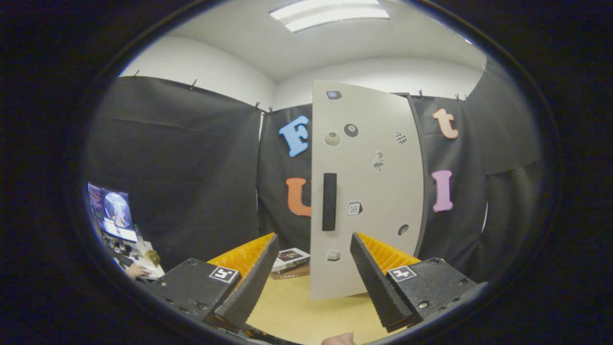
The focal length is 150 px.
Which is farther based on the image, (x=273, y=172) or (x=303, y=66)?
(x=303, y=66)

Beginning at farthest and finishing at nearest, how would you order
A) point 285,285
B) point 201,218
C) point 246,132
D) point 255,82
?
point 255,82 → point 246,132 → point 201,218 → point 285,285

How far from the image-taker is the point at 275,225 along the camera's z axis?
42.44 inches

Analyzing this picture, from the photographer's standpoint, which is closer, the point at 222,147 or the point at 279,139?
the point at 222,147

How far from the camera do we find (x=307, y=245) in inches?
37.47

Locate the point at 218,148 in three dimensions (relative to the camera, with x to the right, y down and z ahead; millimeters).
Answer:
(-652, -203, 935)

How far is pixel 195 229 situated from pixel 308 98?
5.938 feet

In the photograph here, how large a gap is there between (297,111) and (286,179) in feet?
2.18

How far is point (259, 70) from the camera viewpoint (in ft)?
5.45

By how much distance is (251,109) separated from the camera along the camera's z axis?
116.0cm

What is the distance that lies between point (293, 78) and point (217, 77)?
1087 millimetres

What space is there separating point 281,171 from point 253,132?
44.8 cm

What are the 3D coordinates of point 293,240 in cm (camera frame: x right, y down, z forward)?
(-12.6, 54.4, 100.3)

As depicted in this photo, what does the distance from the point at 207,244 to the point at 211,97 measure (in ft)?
4.04

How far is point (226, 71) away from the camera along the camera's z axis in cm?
122.6

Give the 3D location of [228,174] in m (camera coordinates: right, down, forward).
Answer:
(-0.588, 0.003, 0.984)

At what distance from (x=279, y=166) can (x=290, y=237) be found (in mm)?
609

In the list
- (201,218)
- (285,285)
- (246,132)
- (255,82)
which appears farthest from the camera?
(255,82)

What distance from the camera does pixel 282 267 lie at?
0.61 metres

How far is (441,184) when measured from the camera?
2.240 ft

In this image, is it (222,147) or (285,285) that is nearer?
(285,285)

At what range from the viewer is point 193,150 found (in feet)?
2.54

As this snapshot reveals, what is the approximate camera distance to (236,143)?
1.05 meters
